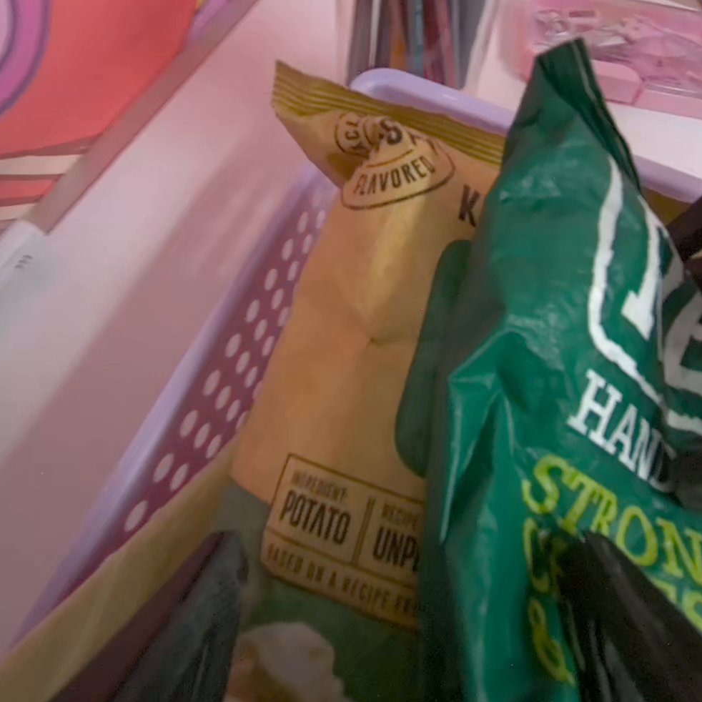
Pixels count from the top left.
[request] If you guide a person sharing the camera's view toward the bag at (579, 361) by clock directions, with 12 straight ahead, is it closer to 3 o'clock or 9 o'clock?
A. 3 o'clock
B. 9 o'clock
[reply] A.
[request] Suppose two copies of the bag at (579, 361) slid sideways at the same speed in opposite directions. Which way, right or left, is the one that exits the photo last going?
A. left
B. right
[reply] A.
